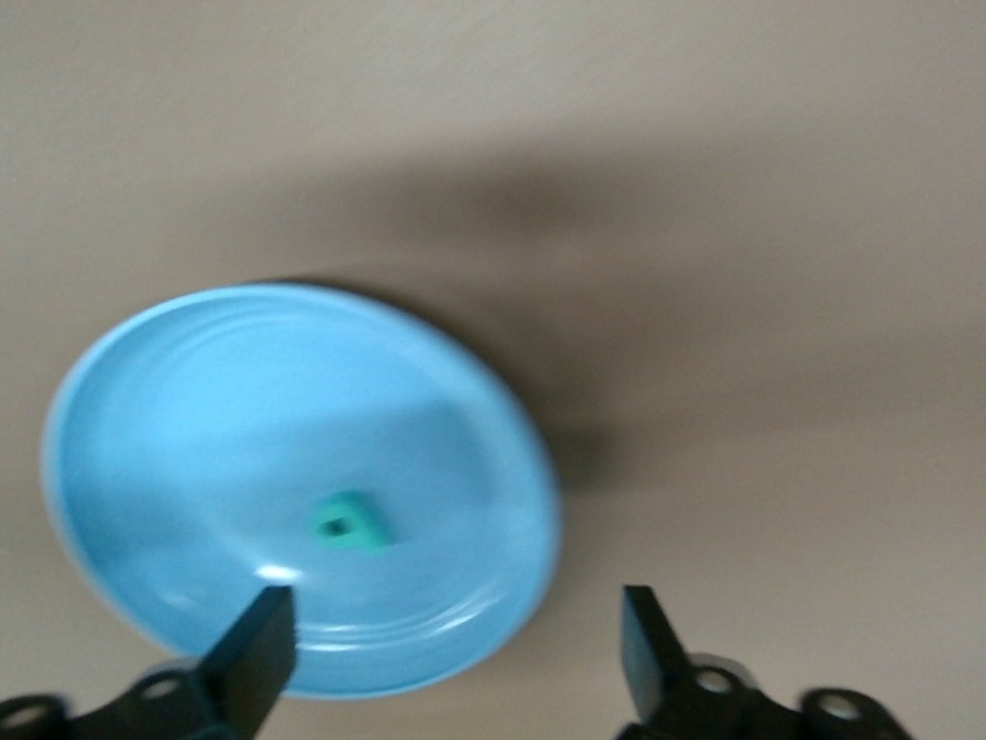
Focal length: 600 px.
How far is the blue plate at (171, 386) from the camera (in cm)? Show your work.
Physical size ≈ 19.7 cm
Edge pixels: (56, 393), (548, 581)
Size in pixels = sqrt((548 - 56)^2 + (581 - 393)^2) = 527 px
Distance = focal length * physical size / size in pixels = 600 * 19.7 / 527 = 22.4 cm
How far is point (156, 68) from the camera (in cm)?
19.3
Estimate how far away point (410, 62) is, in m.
0.19
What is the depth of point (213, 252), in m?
0.22
